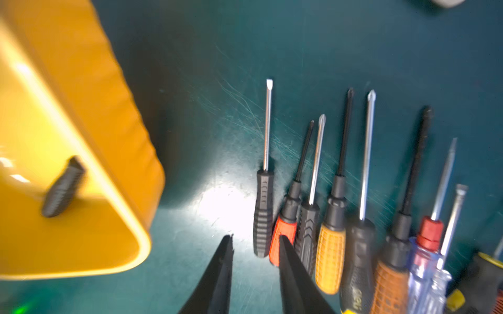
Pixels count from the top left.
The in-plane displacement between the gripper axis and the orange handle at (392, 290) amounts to one hundred twelve millimetres to the right and sixty-five millimetres down.
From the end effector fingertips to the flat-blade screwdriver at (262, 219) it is sixty-one millimetres.
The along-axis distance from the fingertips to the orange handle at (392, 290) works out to eighteen millimetres.
